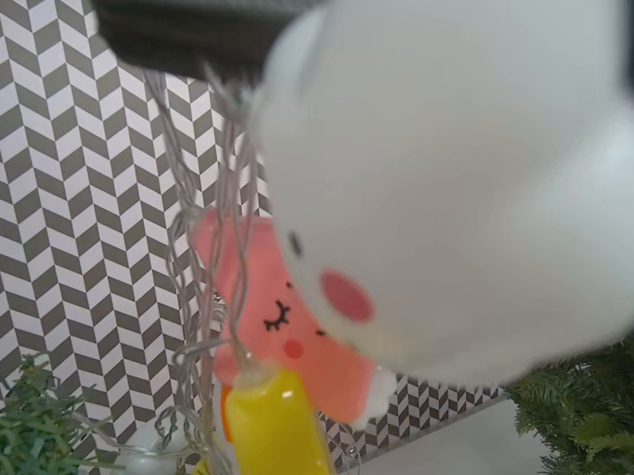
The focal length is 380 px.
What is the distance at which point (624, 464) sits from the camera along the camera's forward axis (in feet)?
1.041

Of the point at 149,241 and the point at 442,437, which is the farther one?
the point at 442,437

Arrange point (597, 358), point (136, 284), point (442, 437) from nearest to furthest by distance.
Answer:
point (597, 358), point (136, 284), point (442, 437)

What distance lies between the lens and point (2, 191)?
0.367 metres

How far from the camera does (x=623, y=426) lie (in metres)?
0.322

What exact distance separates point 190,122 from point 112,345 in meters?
0.272

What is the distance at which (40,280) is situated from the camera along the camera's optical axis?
0.389m

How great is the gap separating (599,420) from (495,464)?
28.8 cm

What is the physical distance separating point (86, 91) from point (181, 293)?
0.240m

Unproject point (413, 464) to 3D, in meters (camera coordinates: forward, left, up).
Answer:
(0.566, -0.144, -0.324)

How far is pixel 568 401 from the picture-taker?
1.154ft

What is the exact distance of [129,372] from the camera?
0.445 m

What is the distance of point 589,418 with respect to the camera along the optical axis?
33.3 cm

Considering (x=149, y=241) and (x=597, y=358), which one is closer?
(x=597, y=358)

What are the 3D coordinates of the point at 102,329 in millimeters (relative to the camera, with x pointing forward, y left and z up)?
(425, 258, -104)

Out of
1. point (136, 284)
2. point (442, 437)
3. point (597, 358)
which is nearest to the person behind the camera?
point (597, 358)

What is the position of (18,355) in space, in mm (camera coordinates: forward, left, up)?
(383, 331, -123)

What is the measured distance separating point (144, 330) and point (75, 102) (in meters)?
0.257

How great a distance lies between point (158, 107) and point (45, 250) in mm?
197

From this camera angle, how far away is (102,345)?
1.400ft

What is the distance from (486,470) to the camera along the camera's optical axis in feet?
1.805

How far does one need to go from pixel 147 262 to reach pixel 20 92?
20.8cm

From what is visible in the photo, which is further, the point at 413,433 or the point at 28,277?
the point at 413,433
